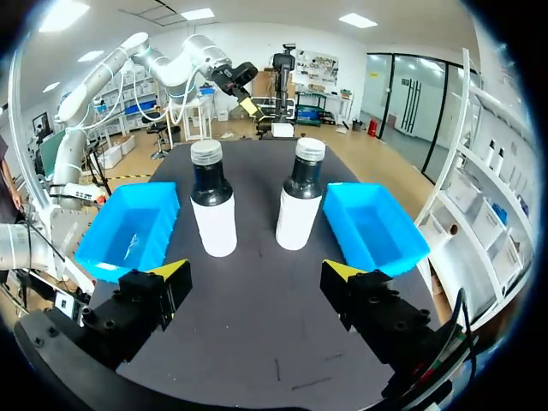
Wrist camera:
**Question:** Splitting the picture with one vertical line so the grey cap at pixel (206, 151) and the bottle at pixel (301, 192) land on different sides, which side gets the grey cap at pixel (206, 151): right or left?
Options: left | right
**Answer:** left

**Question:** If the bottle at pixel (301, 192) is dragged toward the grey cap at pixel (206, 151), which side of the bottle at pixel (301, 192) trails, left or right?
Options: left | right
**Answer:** right

